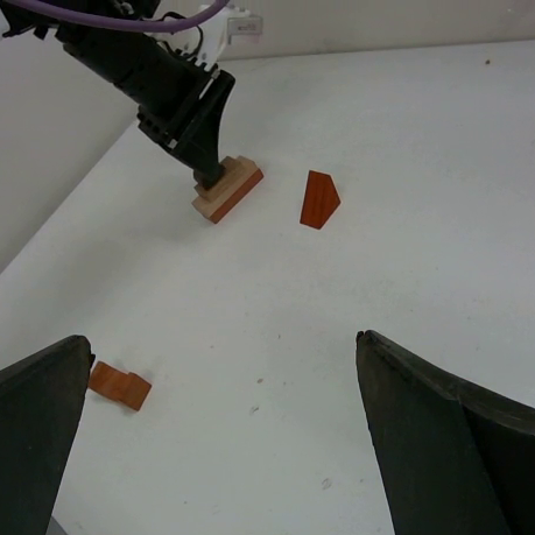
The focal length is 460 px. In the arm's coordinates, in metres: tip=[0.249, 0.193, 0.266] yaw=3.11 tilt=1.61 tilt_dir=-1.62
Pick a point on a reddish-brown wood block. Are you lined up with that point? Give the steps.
Reddish-brown wood block: pixel (322, 201)
Spot straight below the gripper: (385, 528)
Offset right in the picture ≈ 0.008 m (measured parallel to the ground, though from here the point appears left of the landing spot)
Offset up in the picture ≈ 0.305 m
Picture right, in the arm's axes = (cos(yaw), sin(yaw)) = (cos(3.11), sin(3.11)) = (-1.000, 0.032)
Picture up, in the arm's axes = (-sin(yaw), cos(yaw)) = (-0.032, -1.000)
Move = offset right × picture right + offset up × picture up = 0.008 × (-1.000, 0.032) + 0.305 × (-0.032, -1.000) = (-0.018, -0.305) m
New position = tip + move = (0.249, 0.193) + (-0.018, -0.305) = (0.231, -0.112) m
Distance to move = √((-0.018)² + (-0.305)²) = 0.306 m
Lined up (within 0.02 m)? 0.306 ≥ 0.02, so no
